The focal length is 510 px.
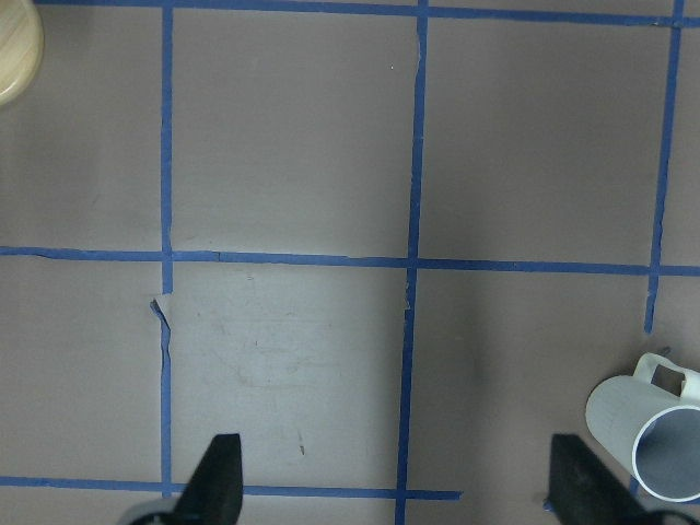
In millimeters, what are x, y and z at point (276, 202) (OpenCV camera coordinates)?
(-75, -60, 496)

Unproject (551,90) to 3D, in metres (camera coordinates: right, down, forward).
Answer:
(0.191, -0.168, 0.487)

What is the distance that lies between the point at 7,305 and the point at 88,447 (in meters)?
0.165

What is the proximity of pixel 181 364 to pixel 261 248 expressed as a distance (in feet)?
0.471

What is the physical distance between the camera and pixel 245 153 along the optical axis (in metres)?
0.492

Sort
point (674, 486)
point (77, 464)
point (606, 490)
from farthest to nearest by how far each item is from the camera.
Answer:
point (77, 464)
point (674, 486)
point (606, 490)

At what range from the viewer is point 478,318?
0.508 meters

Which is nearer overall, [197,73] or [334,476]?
[197,73]

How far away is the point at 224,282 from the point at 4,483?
1.026ft

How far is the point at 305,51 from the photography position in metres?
0.483

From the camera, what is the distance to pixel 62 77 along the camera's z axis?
48.3 centimetres

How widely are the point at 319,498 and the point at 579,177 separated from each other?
416 millimetres

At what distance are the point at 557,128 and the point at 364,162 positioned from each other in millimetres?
189

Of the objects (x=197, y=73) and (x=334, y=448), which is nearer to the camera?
(x=197, y=73)

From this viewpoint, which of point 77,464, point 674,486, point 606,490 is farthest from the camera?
point 77,464

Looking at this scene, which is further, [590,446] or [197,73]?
[590,446]

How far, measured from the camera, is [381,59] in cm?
48.4

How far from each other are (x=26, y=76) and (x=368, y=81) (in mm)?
318

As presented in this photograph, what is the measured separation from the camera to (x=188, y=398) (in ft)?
1.686

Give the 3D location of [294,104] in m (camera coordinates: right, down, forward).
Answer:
(-0.056, -0.154, 0.487)

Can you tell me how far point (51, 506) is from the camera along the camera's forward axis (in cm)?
52.3

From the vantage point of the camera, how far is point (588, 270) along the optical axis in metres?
0.504

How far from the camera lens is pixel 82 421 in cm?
51.5

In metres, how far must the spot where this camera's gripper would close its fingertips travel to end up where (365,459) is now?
0.388

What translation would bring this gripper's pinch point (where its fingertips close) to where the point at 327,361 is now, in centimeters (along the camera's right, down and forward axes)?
(-3.8, 4.0, 35.1)

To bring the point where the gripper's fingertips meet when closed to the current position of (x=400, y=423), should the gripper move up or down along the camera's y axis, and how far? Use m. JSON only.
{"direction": "down", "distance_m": 0.105}

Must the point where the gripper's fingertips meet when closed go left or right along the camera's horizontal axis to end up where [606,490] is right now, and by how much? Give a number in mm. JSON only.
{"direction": "right", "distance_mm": 45}
